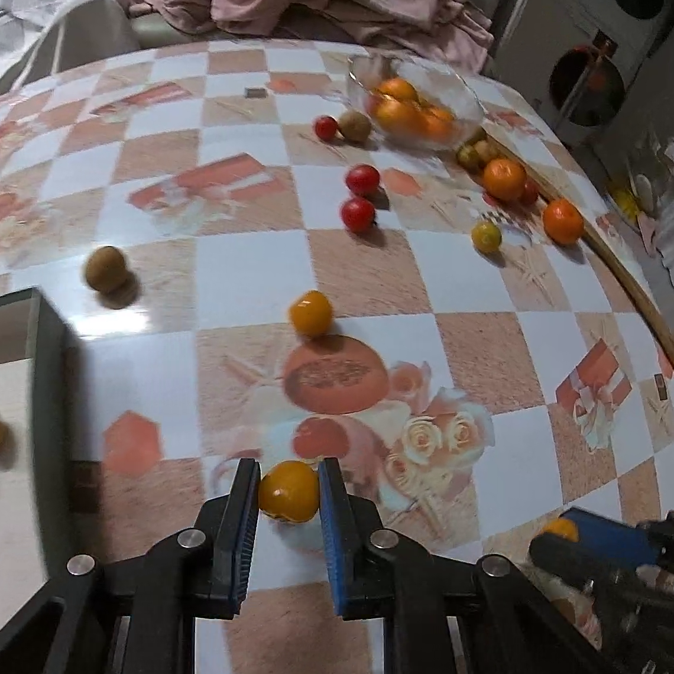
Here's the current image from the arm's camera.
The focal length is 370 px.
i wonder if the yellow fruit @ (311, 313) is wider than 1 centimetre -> yes
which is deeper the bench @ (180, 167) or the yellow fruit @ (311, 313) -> the bench
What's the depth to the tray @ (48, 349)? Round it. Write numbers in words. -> fifteen centimetres
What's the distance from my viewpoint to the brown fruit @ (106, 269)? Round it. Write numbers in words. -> seventeen centimetres
